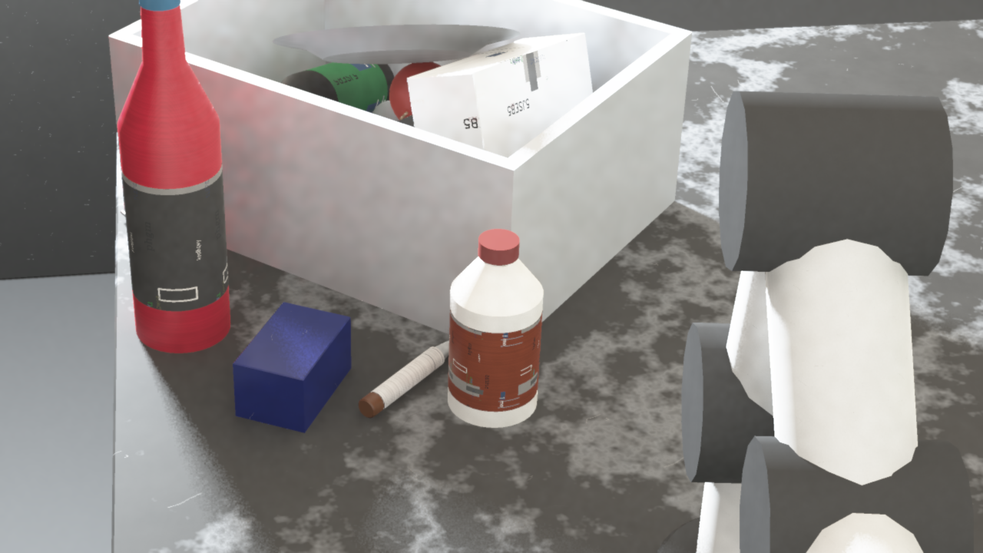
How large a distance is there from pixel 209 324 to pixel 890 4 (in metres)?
3.013

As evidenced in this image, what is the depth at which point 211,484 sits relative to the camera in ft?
4.203

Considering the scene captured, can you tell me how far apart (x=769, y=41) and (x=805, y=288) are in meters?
1.052

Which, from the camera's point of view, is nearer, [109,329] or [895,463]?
[895,463]

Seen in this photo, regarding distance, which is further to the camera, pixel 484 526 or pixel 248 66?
pixel 248 66

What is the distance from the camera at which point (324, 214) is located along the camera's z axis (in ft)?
4.807

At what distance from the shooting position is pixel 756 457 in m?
0.965

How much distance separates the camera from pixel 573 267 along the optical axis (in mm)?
1490

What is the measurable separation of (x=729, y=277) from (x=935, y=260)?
0.603 meters

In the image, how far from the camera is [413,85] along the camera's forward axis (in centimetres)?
142.6

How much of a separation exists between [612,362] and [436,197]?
0.194 metres

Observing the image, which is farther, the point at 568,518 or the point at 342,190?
the point at 342,190

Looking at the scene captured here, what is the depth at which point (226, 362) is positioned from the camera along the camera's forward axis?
140.7 cm

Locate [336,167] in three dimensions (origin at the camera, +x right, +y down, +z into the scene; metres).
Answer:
(-0.124, -0.088, 1.433)

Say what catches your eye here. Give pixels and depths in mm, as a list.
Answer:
- marker (403, 380): 1370 mm

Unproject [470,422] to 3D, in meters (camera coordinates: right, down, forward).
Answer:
(-0.016, 0.110, 1.351)

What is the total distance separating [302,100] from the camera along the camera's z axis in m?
1.420

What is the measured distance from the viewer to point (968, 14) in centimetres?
408.7
